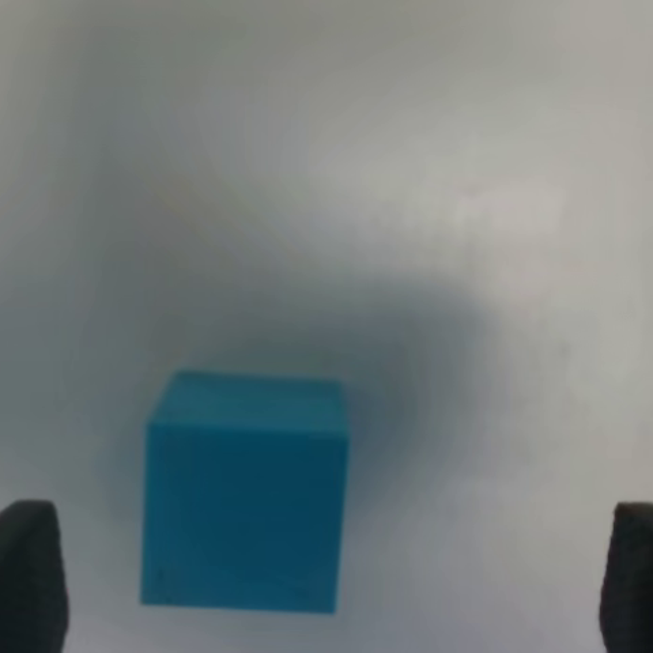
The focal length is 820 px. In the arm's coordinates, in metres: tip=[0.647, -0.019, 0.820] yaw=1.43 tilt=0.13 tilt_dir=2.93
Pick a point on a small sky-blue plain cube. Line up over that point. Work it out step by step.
Small sky-blue plain cube: pixel (246, 452)
Where the gripper would land: (328, 412)
Error right in the picture ≈ -0.016 m
Error up in the picture ≈ -0.005 m
Picture right, in the arm's axes = (cos(yaw), sin(yaw)) = (cos(1.43), sin(1.43)) = (0.140, 0.990)
Picture up, in the arm's axes = (-sin(yaw), cos(yaw)) = (-0.990, 0.140)
Move = error right · picture right + error up · picture up = -0.016 · (0.140, 0.990) + (-0.005) · (-0.990, 0.140) = (0.003, -0.017) m
New position = tip + move = (0.647, -0.019) + (0.003, -0.017) = (0.650, -0.036) m
Length of the move = √(0.003² + (-0.017)²) = 0.017 m
Lined up already (within 0.02 m)? 0.017 < 0.02, so yes
